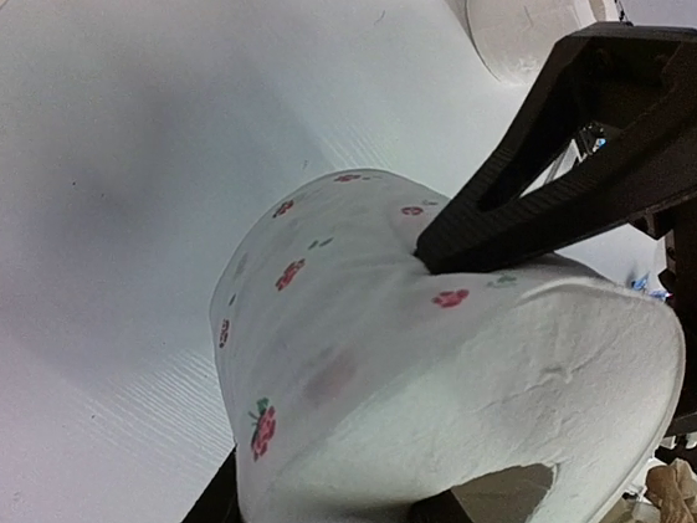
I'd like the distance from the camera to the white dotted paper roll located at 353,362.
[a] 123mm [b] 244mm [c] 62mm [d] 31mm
c
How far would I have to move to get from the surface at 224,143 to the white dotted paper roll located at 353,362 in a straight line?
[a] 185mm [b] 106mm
a
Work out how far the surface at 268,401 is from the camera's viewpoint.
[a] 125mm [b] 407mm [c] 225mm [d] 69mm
d
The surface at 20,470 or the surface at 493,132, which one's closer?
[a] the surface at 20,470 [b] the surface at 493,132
a
